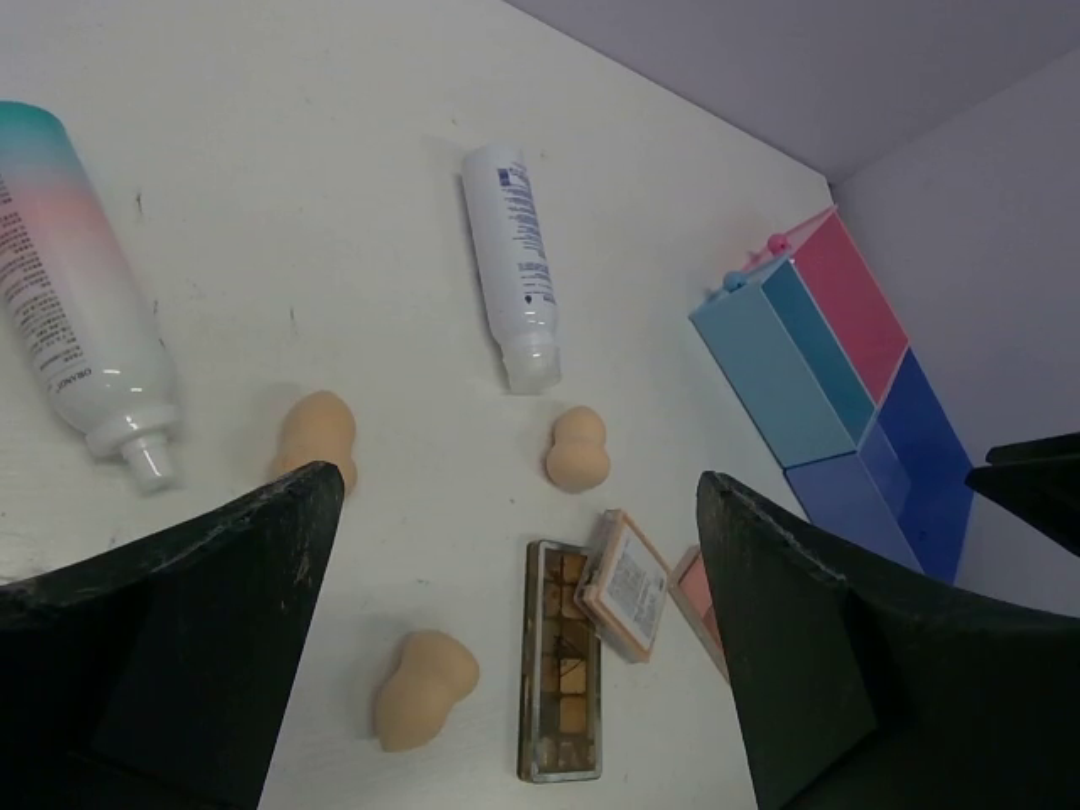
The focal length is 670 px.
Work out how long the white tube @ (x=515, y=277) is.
Approximately 6.3 in.

